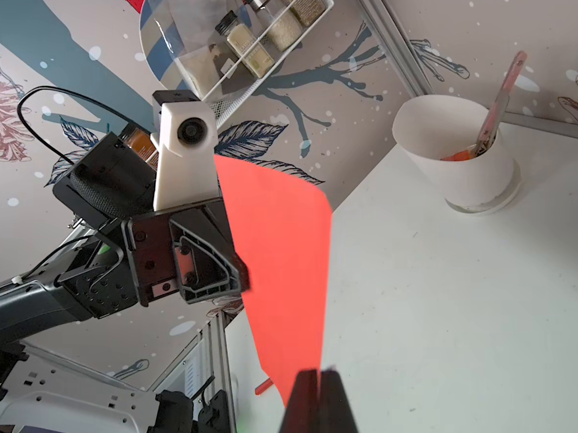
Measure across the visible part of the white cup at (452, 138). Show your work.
True span ≈ 19.8 cm
Opposite edges: (418, 97), (507, 203)
Apparent span = √((507 - 418)² + (203 - 97)²) = 138 px
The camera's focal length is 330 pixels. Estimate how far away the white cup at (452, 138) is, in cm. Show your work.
Distance = focal length · true span / apparent span = 330 · 19.8 / 138 = 47.3 cm
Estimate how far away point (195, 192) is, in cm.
23.7
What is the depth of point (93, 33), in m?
0.594
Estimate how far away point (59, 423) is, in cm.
41.2
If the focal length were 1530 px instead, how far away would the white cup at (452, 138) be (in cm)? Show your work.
Distance = focal length · true span / apparent span = 1530 · 19.8 / 138 = 219.5 cm
